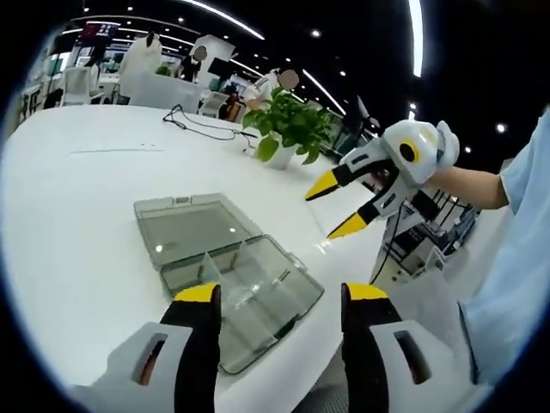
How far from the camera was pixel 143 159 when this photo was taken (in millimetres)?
323

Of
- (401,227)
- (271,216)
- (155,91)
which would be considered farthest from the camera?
(401,227)

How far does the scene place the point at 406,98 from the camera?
2750mm

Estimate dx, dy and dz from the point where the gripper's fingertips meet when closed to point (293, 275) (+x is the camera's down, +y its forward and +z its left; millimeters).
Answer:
(36, 116, -15)

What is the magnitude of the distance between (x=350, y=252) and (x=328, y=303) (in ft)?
0.66

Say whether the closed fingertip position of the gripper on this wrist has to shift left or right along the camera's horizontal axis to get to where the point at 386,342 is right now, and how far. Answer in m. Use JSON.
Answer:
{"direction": "right", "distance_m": 0.039}

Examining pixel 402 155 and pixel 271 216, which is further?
pixel 271 216

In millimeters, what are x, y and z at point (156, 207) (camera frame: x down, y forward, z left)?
(4, 211, 170)

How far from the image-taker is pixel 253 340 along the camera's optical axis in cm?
15.7

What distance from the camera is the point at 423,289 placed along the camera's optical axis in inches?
8.09

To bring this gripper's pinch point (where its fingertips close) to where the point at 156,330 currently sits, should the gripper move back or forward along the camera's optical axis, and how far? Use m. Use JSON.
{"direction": "back", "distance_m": 0.064}

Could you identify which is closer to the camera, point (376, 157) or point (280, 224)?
point (376, 157)

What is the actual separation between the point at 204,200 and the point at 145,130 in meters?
0.43

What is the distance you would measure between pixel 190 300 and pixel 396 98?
481.1cm

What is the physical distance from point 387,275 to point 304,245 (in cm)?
235.0

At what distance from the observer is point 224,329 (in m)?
0.15

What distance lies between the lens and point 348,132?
180.6cm

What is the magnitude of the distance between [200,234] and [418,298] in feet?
1.14

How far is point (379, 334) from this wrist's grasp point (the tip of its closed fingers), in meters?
0.07

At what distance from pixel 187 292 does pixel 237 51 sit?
19.631ft

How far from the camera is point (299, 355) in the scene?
159 mm

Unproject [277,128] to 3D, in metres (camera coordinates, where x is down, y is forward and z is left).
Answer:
(-0.266, 0.594, 0.008)

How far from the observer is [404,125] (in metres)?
0.14

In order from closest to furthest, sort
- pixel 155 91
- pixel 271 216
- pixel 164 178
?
pixel 164 178 < pixel 271 216 < pixel 155 91

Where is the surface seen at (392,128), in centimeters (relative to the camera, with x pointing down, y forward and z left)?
(-8.6, 16.2, -12.6)

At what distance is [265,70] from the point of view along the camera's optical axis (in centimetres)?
423.6

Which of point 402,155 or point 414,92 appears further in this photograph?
point 414,92
